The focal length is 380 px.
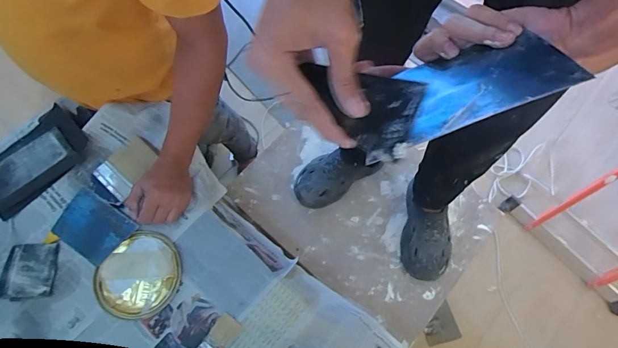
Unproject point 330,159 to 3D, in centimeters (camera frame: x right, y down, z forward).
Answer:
(5.7, -3.7, 98.0)

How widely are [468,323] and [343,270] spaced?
813 mm

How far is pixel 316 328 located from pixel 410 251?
0.35 metres

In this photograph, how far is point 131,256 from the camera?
2.289ft

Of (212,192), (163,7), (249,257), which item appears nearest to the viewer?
(163,7)

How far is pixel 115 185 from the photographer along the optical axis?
758 millimetres

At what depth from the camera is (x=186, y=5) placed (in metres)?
0.55

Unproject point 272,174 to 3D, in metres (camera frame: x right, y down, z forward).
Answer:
(-0.099, 0.001, 1.037)

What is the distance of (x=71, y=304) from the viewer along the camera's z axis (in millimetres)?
669

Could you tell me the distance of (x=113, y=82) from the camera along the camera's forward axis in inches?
26.61

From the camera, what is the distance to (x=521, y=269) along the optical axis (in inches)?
60.38

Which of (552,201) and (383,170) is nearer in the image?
(383,170)

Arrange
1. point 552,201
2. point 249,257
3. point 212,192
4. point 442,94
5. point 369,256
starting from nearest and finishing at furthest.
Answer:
point 442,94 → point 249,257 → point 212,192 → point 369,256 → point 552,201

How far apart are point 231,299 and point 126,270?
0.652 ft

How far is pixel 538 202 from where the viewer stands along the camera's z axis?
5.313 ft

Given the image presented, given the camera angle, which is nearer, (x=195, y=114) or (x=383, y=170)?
(x=195, y=114)

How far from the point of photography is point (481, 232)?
3.218ft

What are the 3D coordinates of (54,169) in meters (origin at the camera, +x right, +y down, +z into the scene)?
(-0.500, -0.008, 0.746)

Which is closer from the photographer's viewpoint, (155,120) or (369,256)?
(155,120)

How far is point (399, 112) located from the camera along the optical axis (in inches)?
11.29

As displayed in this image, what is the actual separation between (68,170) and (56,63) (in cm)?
27.4

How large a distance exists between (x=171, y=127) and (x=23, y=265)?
36.2 cm

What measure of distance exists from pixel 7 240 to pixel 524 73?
2.834 ft
